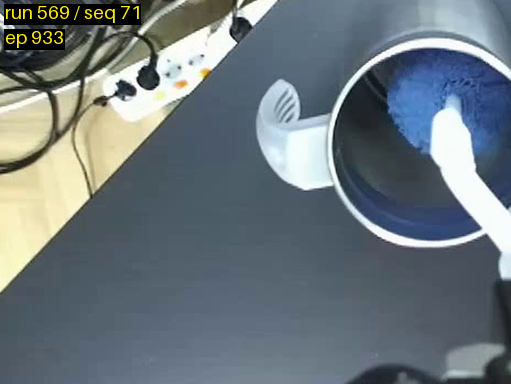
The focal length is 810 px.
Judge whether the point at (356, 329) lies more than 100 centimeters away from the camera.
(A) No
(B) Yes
A
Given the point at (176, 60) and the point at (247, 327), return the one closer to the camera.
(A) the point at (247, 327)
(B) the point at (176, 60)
A
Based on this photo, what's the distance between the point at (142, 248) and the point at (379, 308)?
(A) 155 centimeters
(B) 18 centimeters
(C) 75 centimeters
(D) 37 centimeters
B
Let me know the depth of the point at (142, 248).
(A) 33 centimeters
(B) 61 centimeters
B
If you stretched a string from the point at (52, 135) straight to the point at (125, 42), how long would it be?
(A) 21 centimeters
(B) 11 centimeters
A
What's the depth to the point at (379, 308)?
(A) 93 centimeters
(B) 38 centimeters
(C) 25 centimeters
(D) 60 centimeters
D
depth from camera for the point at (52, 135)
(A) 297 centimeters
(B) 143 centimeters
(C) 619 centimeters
B
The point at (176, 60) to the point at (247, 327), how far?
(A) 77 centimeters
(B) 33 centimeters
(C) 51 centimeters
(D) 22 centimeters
A
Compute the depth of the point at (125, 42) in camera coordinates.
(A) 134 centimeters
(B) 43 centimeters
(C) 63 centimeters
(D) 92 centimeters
A
